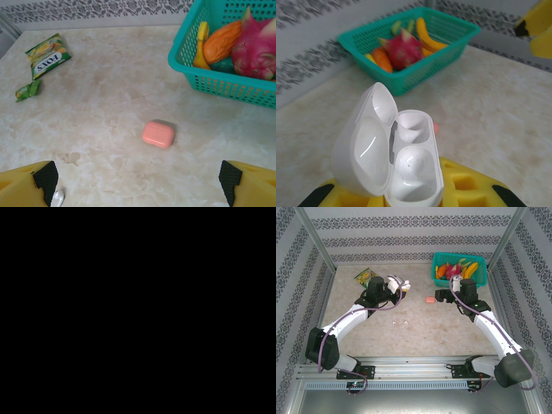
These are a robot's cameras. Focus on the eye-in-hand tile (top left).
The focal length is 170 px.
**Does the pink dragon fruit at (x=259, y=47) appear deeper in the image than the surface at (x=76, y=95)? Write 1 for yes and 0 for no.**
0

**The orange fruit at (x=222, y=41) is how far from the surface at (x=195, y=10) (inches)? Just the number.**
3.3

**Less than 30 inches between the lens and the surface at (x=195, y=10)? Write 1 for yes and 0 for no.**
1

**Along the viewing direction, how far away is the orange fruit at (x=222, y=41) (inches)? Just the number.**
13.4

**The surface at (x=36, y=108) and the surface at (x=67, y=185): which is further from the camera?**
surface at (x=36, y=108)

